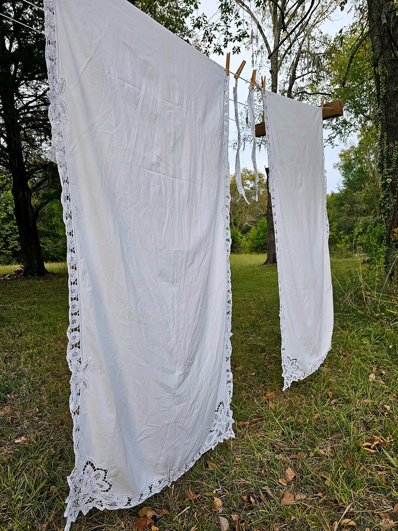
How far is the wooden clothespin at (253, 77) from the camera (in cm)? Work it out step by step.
Edges: (254, 69), (252, 88)
Actual span ≈ 12.3 cm
Span in pixels = sqrt((254 - 252)^2 + (88 - 69)^2) = 19 px
Focal length ≈ 310 px
Distance from the camera = focal length * actual span / span in pixels = 310 * 12.3 / 19 = 200.7 cm
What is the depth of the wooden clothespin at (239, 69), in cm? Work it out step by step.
Edges: (244, 60), (235, 79)
Actual span ≈ 12.3 cm
Span in pixels = sqrt((244 - 235)^2 + (79 - 60)^2) = 21 px
Distance from the camera = focal length * actual span / span in pixels = 310 * 12.3 / 21 = 181.6 cm
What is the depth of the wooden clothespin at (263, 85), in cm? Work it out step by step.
Edges: (262, 76), (263, 93)
Actual span ≈ 11.1 cm
Span in pixels = sqrt((263 - 262)^2 + (93 - 76)^2) = 17 px
Distance from the camera = focal length * actual span / span in pixels = 310 * 11.1 / 17 = 202.4 cm
